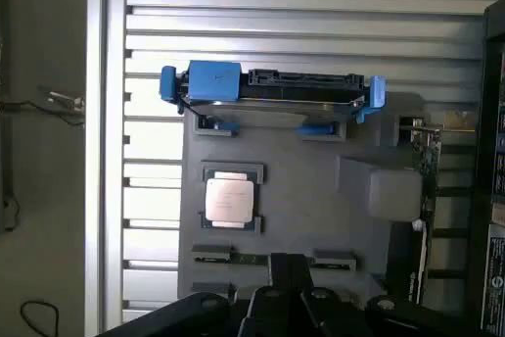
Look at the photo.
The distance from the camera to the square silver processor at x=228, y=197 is 13.4 inches.
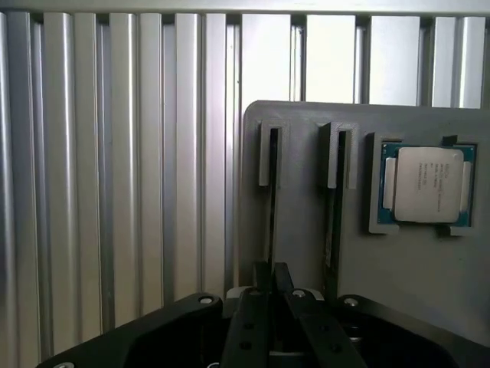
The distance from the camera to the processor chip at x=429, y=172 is 6.5 inches.
